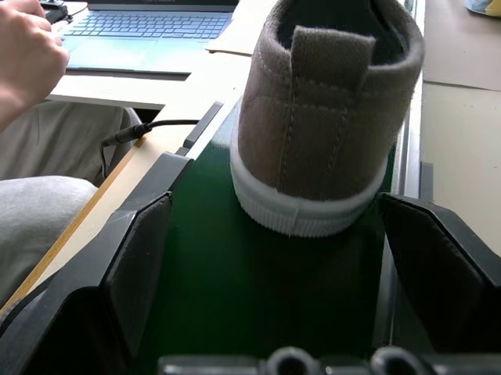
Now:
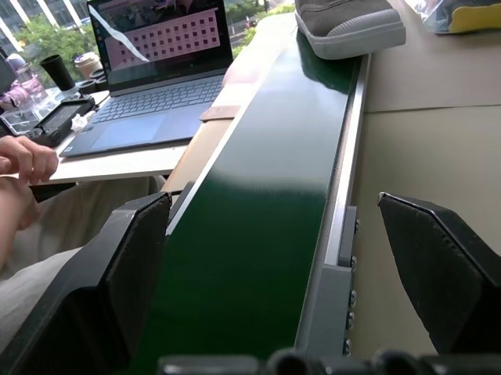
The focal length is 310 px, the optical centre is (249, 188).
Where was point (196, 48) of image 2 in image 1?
out of view
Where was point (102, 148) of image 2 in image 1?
[74, 66]
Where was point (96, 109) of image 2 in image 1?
[69, 20]
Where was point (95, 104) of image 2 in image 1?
[68, 14]
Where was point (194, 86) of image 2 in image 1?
[190, 18]
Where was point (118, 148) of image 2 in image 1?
[94, 69]
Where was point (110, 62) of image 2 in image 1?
out of view
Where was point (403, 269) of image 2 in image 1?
on the gripper
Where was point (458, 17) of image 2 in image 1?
out of view
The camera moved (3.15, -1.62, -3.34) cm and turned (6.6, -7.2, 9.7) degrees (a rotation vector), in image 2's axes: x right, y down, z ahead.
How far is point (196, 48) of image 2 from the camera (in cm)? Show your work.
Same point in image 1: out of view, so can't triangulate
Estimated depth: about 61.6 cm
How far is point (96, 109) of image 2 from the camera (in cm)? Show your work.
Same point in image 1: (69, 20)
Lens distortion: too large to triangulate
Estimated depth: about 66.0 cm
